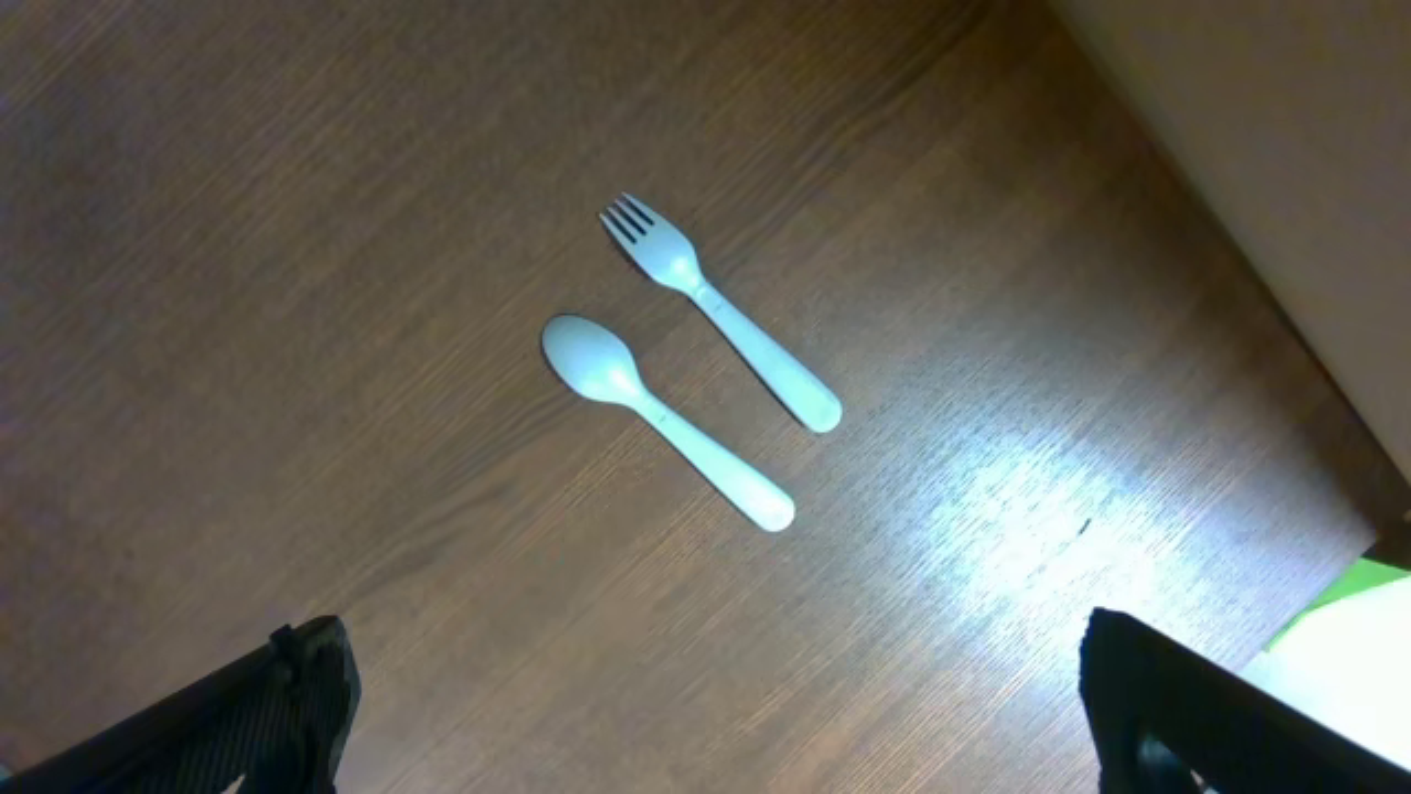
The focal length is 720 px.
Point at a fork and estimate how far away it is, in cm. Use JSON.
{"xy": [644, 232], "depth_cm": 35.2}
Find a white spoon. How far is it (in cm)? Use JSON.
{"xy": [589, 356], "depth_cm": 35.3}
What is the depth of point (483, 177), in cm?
34.7
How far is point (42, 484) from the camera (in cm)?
33.8
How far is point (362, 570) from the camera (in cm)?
35.9
